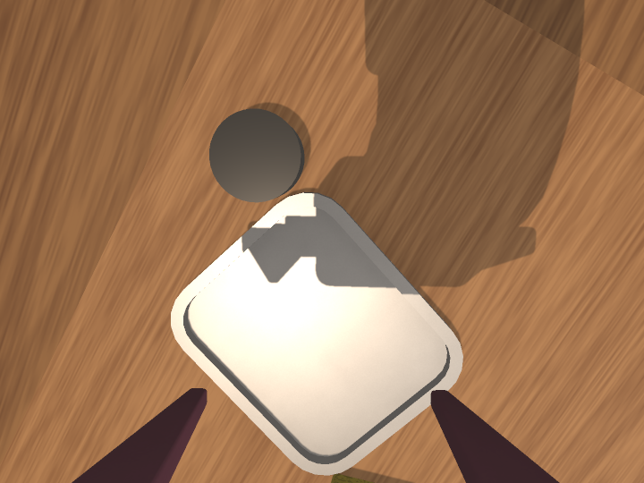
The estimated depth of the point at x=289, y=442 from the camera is 10 inches.
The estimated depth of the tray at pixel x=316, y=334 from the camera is 10 inches.
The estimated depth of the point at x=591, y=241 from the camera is 10 inches.
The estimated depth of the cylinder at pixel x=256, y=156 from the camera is 9 inches.
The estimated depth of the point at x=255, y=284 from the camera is 10 inches.
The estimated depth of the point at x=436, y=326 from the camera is 10 inches.
